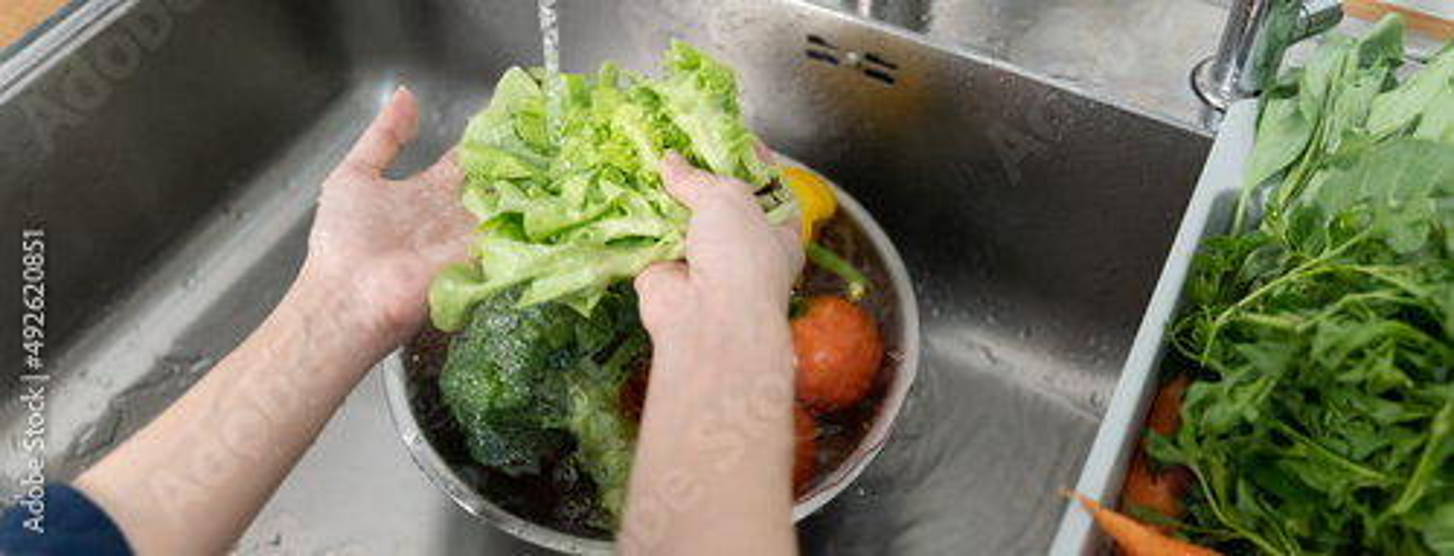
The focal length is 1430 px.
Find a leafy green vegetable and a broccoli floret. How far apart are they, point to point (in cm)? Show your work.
Leafy green vegetable: at (591, 181), depth: about 78.4 cm
Broccoli floret: at (551, 388), depth: about 83.7 cm
Difference across the image: about 12.1 cm
Depth difference = 83.7 - 78.4 = 5.3 cm
Total distance = sqrt(difference across the image^2 + depth difference^2) = sqrt(12.1^2 + 5.3^2) = 13.2 cm
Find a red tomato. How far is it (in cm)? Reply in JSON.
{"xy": [833, 353], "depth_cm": 88.0}
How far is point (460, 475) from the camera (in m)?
0.840
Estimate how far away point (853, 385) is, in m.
0.890
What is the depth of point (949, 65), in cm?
94.1
